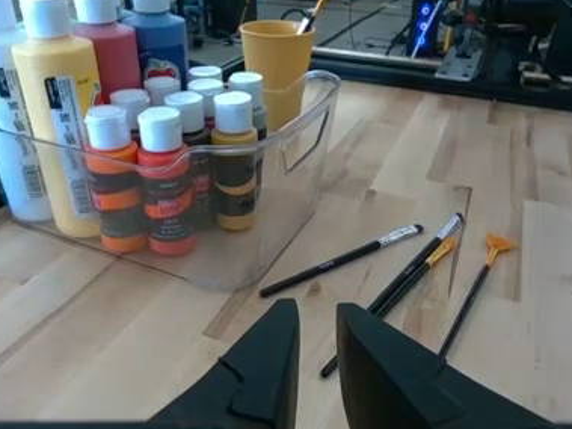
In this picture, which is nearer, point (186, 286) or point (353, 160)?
point (186, 286)

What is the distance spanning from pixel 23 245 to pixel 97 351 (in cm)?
13.9

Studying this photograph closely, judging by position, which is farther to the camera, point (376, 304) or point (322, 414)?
point (376, 304)

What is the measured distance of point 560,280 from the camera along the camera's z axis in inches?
13.65

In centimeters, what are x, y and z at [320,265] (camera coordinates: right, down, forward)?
(2.4, 3.6, 34.8)

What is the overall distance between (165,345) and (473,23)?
62.3cm

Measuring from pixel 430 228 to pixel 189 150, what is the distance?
0.207 meters

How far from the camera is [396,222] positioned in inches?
16.04

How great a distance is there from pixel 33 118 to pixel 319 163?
219 mm

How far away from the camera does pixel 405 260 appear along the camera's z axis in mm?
364

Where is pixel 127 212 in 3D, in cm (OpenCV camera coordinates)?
(-11.2, -0.1, 34.2)

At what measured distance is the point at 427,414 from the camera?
6.0cm

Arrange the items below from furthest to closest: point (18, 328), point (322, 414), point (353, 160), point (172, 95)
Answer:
1. point (353, 160)
2. point (172, 95)
3. point (18, 328)
4. point (322, 414)

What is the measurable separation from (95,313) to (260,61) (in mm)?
346

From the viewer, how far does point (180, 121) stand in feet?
1.104

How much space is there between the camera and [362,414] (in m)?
0.083

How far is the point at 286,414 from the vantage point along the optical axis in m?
0.072

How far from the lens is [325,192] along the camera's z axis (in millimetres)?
454

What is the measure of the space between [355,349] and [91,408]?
20.2 centimetres

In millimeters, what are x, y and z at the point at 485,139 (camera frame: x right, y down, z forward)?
(228, -85, 568)

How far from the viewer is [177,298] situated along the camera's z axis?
1.012 ft

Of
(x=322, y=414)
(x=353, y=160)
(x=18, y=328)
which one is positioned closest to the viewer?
(x=322, y=414)

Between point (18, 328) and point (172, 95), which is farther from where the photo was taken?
point (172, 95)
